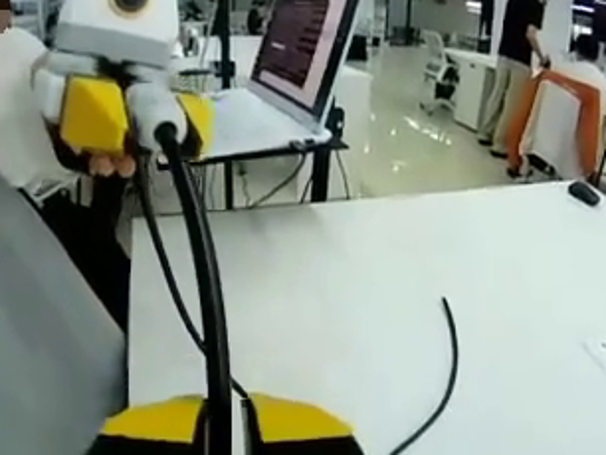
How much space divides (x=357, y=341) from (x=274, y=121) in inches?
15.60

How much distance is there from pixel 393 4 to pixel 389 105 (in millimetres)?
1825

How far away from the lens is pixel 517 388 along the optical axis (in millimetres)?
415

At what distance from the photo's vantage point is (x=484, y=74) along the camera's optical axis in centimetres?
374.3

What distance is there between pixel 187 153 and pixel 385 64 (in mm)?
5785

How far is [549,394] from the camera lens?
40.5 cm

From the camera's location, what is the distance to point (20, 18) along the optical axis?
2649 mm

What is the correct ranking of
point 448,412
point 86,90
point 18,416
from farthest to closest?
point 448,412 → point 18,416 → point 86,90

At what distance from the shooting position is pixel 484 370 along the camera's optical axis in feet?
1.445

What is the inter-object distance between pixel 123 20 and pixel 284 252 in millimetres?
454

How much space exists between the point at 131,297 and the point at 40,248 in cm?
17.7

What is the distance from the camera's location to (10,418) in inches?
9.11

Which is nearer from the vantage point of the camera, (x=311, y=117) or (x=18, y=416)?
(x=18, y=416)

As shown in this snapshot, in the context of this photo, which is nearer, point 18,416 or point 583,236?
point 18,416

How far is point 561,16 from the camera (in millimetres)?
4604

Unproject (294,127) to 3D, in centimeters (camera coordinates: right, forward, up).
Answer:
(-1.2, 66.2, 16.1)

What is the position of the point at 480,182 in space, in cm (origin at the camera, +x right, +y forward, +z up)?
(138.0, 302.2, 32.6)

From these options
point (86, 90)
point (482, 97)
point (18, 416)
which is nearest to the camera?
point (86, 90)

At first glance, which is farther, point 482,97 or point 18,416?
point 482,97

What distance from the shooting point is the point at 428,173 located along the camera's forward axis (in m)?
3.104

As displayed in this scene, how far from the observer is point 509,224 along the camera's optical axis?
765mm

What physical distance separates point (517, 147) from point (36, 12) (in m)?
4.348

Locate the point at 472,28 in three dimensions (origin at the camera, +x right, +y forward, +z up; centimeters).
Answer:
(251.5, 513.2, 274.1)
